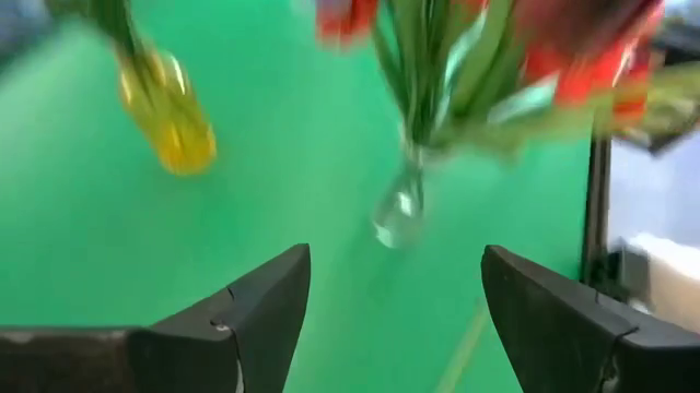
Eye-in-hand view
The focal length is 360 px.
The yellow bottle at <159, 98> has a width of 6 cm.
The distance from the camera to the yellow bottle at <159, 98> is 32 cm.
